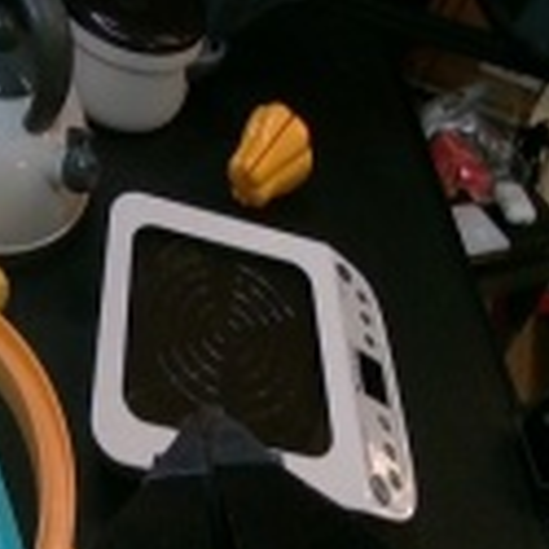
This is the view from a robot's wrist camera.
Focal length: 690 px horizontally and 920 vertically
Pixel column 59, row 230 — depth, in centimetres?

40.1 centimetres from the camera.

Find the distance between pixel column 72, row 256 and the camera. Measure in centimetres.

Around 41.8 centimetres.

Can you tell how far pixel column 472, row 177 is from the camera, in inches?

Roughly 37.2 inches.

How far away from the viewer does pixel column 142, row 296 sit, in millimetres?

It's roughly 367 millimetres from the lens.

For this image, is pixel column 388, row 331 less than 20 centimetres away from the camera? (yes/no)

no

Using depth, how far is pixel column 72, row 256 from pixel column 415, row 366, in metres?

roughly 0.231 metres

